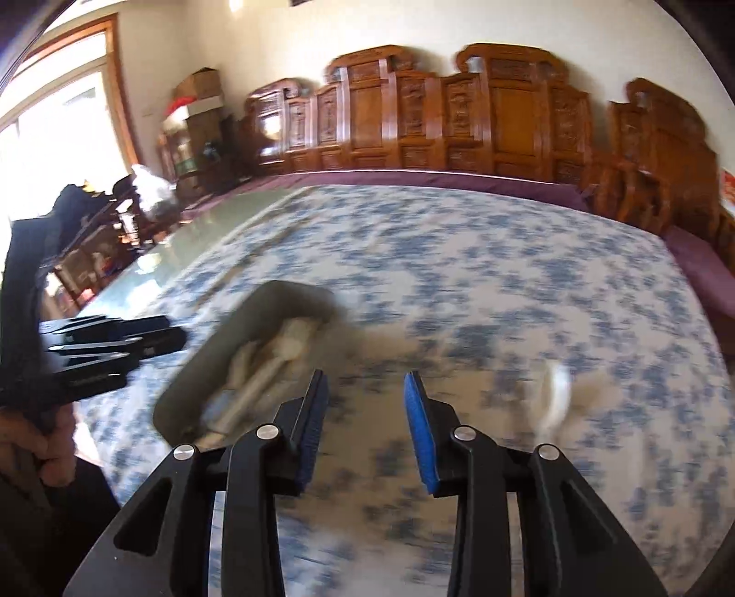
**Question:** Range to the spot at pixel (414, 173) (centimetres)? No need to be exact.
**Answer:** 114 centimetres

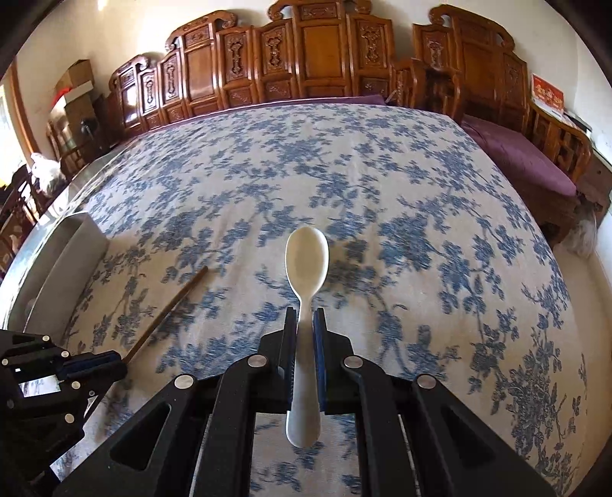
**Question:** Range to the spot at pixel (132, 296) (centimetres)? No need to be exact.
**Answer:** 18 centimetres

